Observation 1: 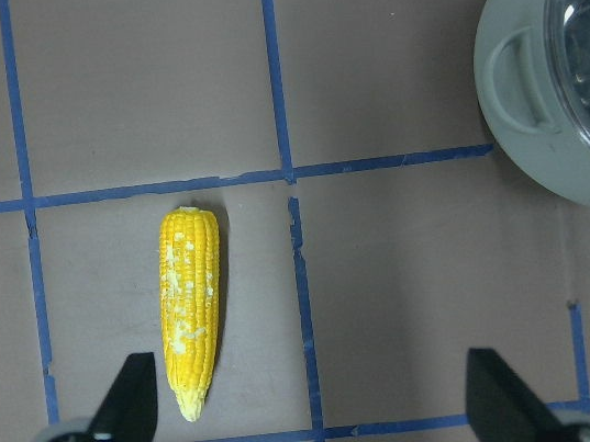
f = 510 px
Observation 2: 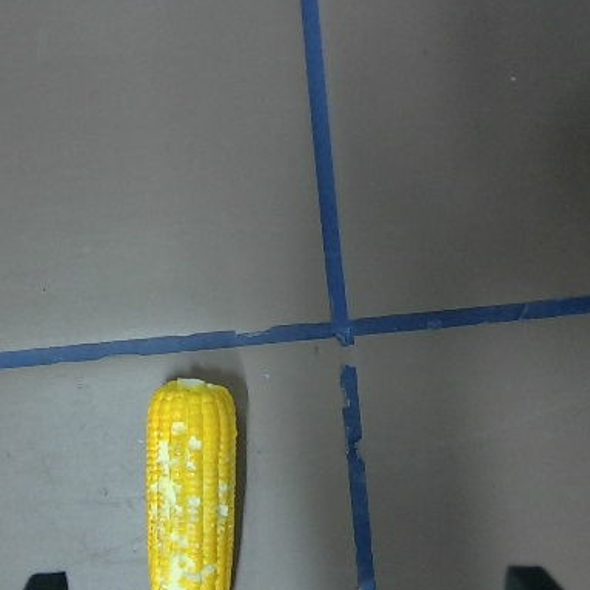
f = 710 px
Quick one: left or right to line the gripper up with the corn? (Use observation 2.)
left
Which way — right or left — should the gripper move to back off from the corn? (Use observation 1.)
right
